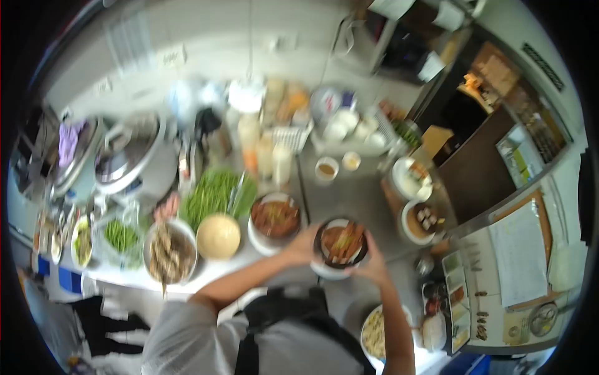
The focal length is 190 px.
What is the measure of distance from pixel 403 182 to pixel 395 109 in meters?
0.39

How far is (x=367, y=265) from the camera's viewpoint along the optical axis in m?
0.47

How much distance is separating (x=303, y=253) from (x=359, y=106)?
2.372 ft

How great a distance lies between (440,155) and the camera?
6.793ft

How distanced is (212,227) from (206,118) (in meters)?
0.38

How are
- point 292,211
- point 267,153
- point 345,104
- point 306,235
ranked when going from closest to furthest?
1. point 306,235
2. point 292,211
3. point 267,153
4. point 345,104

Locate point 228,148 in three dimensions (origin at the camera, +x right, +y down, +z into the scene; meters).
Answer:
(-0.301, -0.196, 0.740)

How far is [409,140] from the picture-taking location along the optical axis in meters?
0.84

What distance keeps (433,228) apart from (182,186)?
0.99 metres

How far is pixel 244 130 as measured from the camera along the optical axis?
0.57 meters

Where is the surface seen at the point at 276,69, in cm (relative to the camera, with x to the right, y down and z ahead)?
(-9.7, -49.4, 62.8)

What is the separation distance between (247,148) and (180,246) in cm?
39.7

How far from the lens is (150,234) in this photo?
0.50 m

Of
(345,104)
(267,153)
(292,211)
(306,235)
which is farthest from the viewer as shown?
(345,104)

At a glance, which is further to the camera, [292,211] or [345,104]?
[345,104]

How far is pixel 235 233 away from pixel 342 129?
1.945ft

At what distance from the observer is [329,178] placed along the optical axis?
2.467 feet

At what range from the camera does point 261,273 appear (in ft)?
1.32

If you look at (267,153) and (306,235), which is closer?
(306,235)

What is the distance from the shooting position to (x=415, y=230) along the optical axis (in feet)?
2.12

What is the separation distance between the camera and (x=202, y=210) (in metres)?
0.58

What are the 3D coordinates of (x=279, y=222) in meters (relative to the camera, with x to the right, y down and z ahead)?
(-0.057, 0.070, 0.501)
